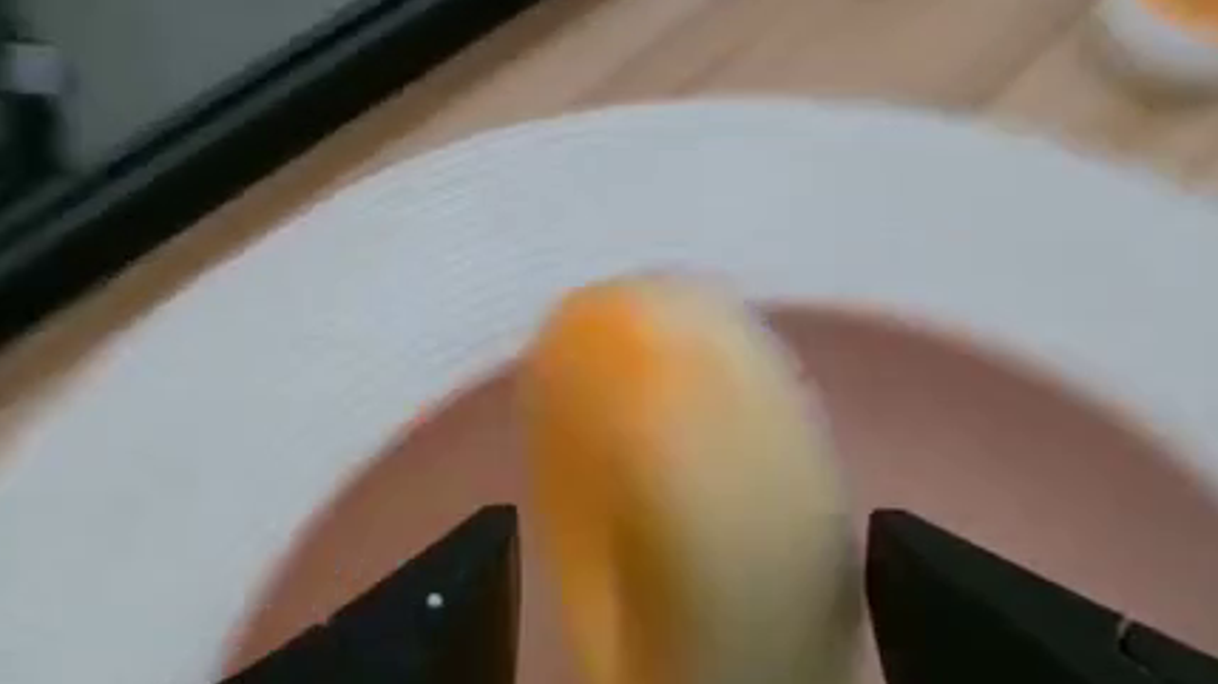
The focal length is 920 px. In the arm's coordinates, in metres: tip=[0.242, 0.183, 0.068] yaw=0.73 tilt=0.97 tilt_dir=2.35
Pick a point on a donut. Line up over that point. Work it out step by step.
Donut: at (694, 560)
Spot straight below the gripper: (700, 559)
Offset right in the picture ≈ -0.001 m
Offset up in the picture ≈ -0.004 m
Picture right, in the arm's axes = (cos(yaw), sin(yaw)) = (cos(0.73), sin(0.73)) = (0.745, 0.667)
Picture up, in the arm's axes = (-sin(yaw), cos(yaw)) = (-0.667, 0.745)
Move = offset right * picture right + offset up * picture up = -0.001 * (0.745, 0.667) + (-0.004) * (-0.667, 0.745) = (0.002, -0.004) m
New position = tip + move = (0.242, 0.183) + (0.002, -0.004) = (0.244, 0.179) m
Distance to move = sqrt(0.002^2 + (-0.004)^2) = 0.004 m
Lined up to begin with (within 0.02 m)? 0.004 < 0.02, so yes
